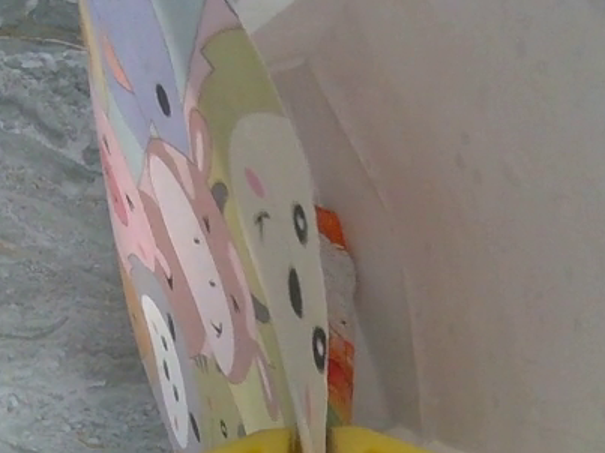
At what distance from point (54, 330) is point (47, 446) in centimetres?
5.9

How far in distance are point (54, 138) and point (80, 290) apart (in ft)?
0.28

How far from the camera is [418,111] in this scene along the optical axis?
26.2cm

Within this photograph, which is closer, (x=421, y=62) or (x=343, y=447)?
(x=343, y=447)

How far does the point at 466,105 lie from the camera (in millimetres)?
233

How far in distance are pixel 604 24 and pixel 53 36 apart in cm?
28.4

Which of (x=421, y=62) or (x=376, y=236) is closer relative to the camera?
(x=421, y=62)

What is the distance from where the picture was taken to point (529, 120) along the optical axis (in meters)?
0.21

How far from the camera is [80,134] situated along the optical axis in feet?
1.07

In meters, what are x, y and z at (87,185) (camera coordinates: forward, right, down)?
(0.324, -0.118, -0.023)

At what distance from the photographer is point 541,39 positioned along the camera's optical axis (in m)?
0.19

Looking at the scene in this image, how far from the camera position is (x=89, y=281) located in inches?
12.46

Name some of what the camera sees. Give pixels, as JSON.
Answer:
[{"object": "orange-red packet", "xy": [334, 314]}]

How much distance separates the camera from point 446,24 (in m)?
0.22

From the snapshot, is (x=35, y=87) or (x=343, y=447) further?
(x=35, y=87)

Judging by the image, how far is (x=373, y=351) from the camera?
0.35 metres

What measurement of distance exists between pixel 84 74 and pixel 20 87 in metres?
0.04

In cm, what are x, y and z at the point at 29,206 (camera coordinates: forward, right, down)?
(31.4, -14.6, -1.1)
